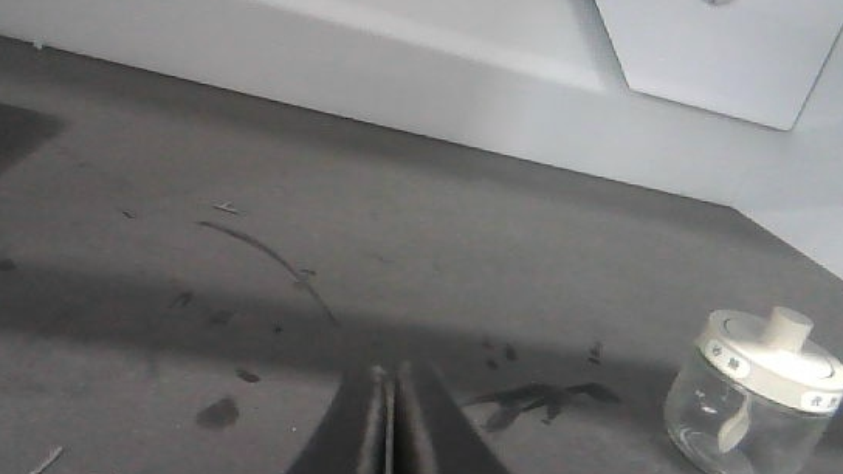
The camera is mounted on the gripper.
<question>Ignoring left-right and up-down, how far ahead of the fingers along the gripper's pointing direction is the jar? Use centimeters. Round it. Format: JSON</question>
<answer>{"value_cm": 25}</answer>
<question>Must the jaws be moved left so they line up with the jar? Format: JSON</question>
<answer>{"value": false}</answer>
